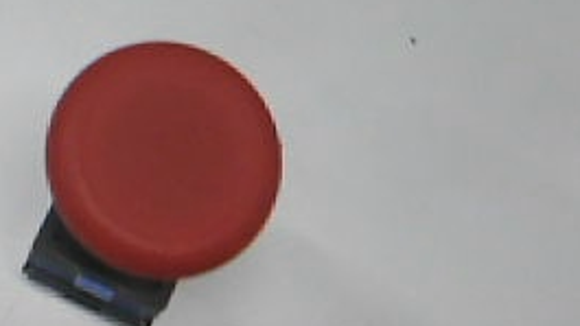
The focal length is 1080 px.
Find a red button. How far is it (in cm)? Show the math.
Location: (160, 136)
Edges: (138, 44), (189, 275)
Span in the image = √((189 − 138)² + (275 − 44)²) = 237 px
Physical span ≈ 3.9 cm
Distance = focal length × physical span / span in the image = 1080 × 3.9 / 237 = 17.8 cm
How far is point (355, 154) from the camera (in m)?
0.261
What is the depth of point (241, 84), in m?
0.179
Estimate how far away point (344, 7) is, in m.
0.267
